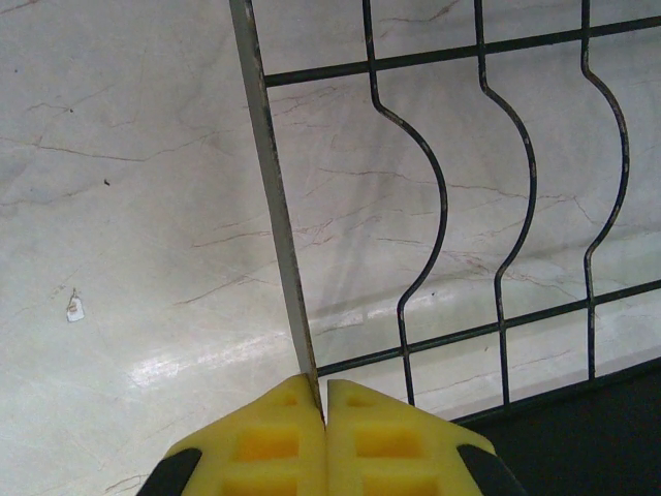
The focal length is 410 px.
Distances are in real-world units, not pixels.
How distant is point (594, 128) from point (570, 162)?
1.6 cm

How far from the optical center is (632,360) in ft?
0.616

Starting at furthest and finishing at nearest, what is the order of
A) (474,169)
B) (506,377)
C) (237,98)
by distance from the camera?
(506,377)
(474,169)
(237,98)

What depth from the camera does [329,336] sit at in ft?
0.507

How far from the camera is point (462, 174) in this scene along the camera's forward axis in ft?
0.494

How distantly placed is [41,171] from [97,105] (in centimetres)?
2.6

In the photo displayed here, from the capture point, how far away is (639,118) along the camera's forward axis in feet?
0.525

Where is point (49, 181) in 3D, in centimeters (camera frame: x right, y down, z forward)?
(-8.5, -2.1, 12.4)

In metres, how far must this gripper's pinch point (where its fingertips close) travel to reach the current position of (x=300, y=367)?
0.061

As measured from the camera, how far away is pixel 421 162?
14.7 centimetres

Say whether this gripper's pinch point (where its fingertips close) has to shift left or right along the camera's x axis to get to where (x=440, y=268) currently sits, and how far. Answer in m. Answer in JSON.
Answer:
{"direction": "right", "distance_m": 0.044}

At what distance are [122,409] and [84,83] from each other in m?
0.110

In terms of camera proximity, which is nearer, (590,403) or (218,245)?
(218,245)

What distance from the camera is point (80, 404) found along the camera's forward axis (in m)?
0.142

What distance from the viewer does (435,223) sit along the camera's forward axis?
0.153 m

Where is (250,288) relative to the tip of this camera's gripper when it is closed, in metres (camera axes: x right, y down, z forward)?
(-0.027, -0.021, 0.052)

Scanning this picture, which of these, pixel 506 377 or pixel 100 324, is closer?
pixel 100 324

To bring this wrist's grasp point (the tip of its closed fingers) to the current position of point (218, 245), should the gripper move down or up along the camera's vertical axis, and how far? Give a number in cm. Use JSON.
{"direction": "up", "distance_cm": 3.7}

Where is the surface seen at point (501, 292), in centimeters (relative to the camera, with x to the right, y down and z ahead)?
(7.2, 1.8, 16.5)

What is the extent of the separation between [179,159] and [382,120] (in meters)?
0.070

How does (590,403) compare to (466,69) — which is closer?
(466,69)

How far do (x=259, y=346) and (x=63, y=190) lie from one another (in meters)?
0.083

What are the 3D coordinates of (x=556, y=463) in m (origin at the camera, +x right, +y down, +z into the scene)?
(0.081, 0.075, 0.141)

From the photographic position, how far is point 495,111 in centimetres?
14.8

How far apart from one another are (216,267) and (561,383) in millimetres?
160

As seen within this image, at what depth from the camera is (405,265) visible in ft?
0.506

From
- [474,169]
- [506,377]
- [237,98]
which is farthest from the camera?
[506,377]
